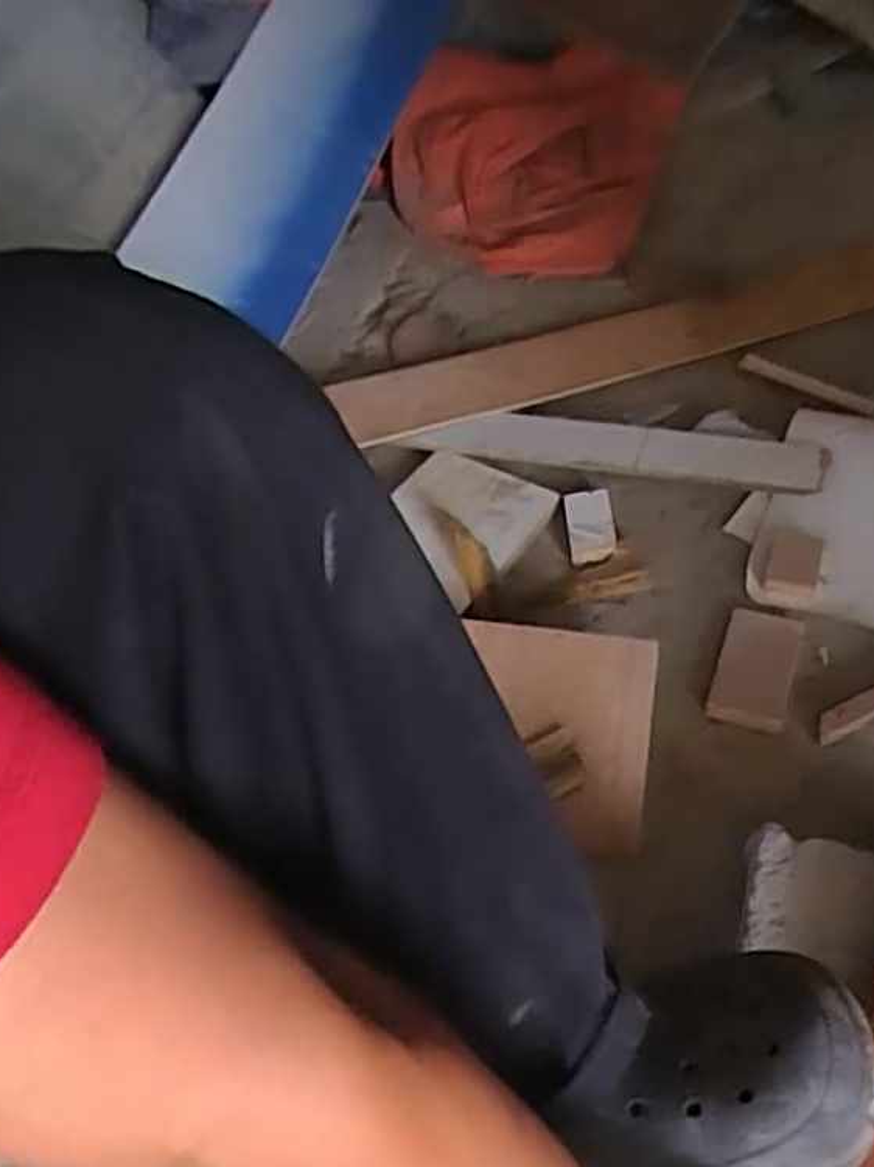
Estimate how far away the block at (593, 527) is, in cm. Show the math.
Endpoints: (585, 490), (595, 564)
Real size ≈ 6.6 cm
Apparent size = √((595 − 585)² + (564 − 490)²) = 75 px
Focal length ≈ 980 px
Depth = focal length × real size / apparent size = 980 × 6.6 / 75 = 86.2 cm
